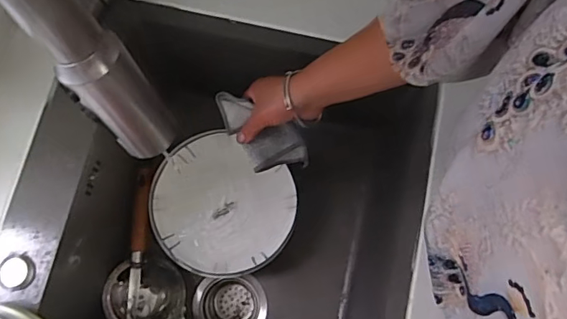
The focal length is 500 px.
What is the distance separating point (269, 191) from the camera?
0.720 metres

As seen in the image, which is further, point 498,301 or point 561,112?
point 498,301

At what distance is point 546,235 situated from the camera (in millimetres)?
260

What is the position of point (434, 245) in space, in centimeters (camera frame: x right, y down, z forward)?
(11.8, 6.7, 38.9)

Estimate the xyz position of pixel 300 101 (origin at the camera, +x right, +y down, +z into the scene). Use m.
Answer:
(0.019, -0.064, 0.543)

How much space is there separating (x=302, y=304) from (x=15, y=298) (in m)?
0.381

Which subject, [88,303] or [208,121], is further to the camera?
[208,121]

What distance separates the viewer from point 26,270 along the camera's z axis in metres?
0.528

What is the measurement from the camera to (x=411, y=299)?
0.532 meters

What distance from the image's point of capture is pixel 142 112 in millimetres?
278

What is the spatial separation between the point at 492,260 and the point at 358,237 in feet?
1.478

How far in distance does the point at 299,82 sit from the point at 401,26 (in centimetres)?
14.0

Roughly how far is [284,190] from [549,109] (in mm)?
478

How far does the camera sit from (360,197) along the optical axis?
0.764 meters

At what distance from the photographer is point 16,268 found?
0.528 m

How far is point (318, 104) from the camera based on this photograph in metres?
0.551

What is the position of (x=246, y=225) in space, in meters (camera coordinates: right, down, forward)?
(-0.052, 0.094, 0.707)

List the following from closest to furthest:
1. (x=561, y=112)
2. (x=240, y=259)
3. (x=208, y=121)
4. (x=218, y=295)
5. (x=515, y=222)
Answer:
(x=561, y=112) < (x=515, y=222) < (x=240, y=259) < (x=218, y=295) < (x=208, y=121)

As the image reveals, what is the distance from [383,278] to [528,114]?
50.3 cm

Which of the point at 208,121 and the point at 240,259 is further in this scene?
the point at 208,121

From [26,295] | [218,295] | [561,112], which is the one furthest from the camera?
[218,295]

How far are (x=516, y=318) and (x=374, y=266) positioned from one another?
1.528ft

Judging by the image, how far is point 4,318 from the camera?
0.451 m
